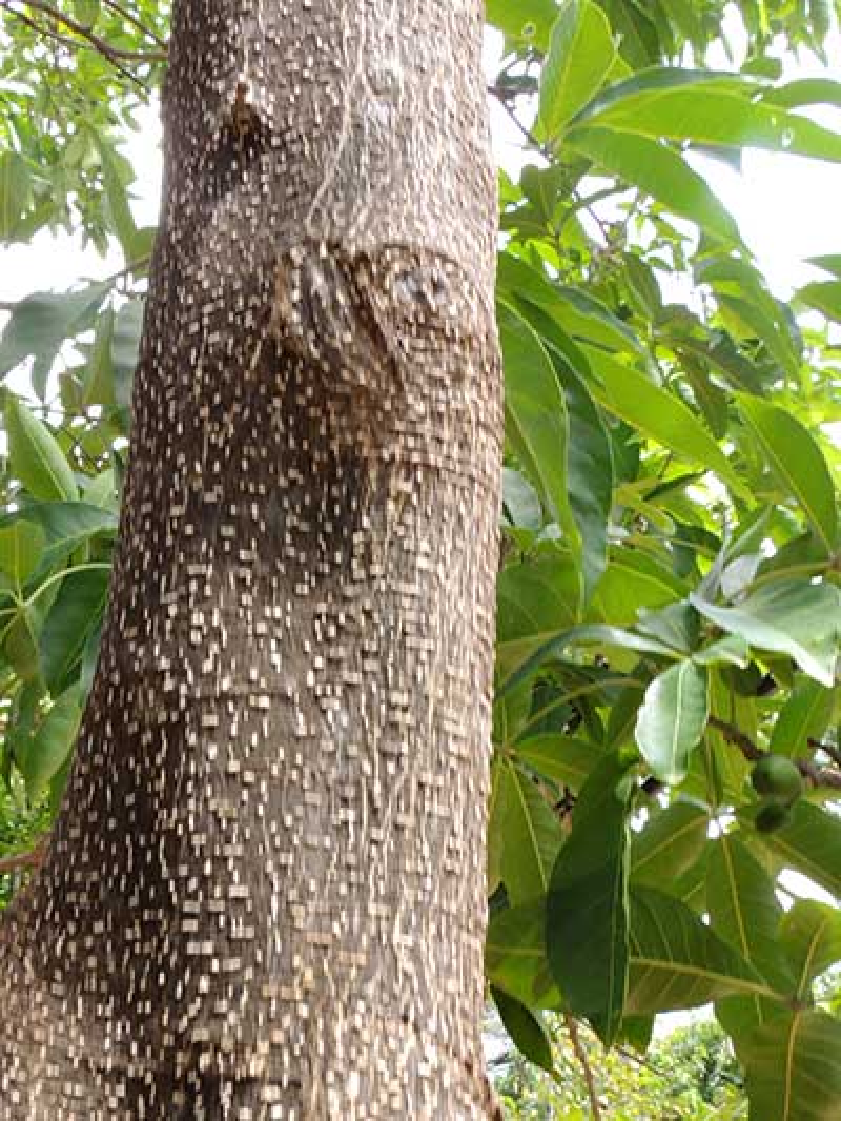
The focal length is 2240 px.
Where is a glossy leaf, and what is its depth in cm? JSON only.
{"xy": [593, 903], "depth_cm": 149.7}
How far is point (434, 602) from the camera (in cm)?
114.8
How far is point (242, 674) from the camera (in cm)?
111.6
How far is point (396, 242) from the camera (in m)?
1.20
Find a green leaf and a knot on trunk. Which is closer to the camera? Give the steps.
Green leaf: pixel (537, 417), depth ~ 150.9 cm
Knot on trunk: pixel (371, 314), depth ~ 117.9 cm
Depths: 117.9 < 150.9
Answer: knot on trunk
